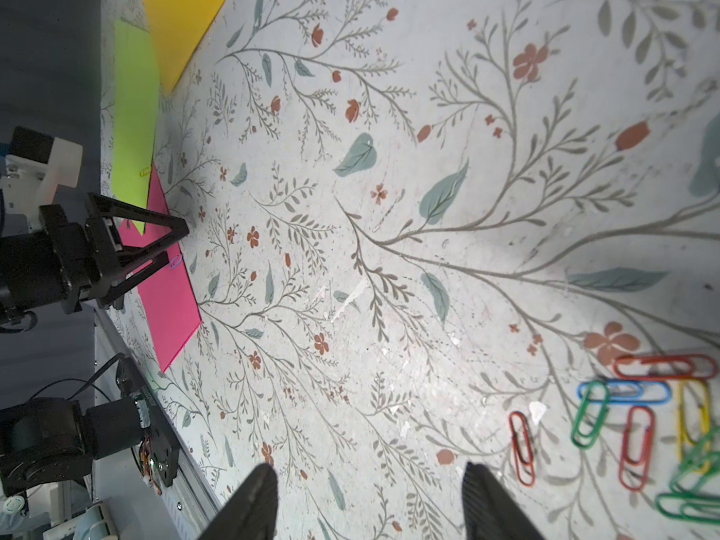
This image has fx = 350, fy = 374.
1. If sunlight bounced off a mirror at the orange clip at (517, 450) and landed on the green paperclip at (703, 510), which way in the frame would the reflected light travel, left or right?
Right
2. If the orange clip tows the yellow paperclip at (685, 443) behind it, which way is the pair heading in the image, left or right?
Left
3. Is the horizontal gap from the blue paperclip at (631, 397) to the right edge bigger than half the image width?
No
